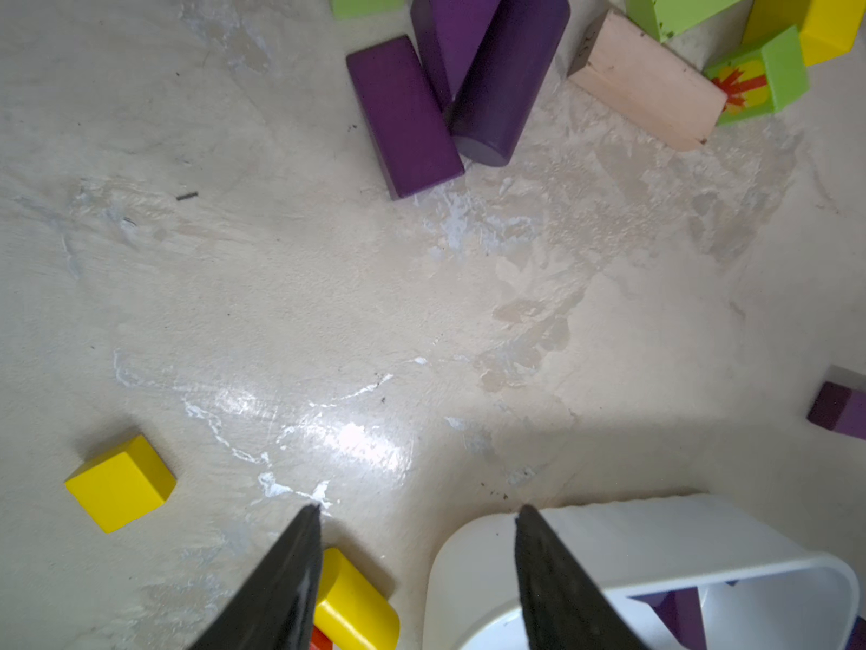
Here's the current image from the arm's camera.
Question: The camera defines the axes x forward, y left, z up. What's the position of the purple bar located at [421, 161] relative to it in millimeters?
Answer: (147, -1, 58)

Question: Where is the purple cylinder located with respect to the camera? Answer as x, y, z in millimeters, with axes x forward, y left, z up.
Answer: (137, -42, 104)

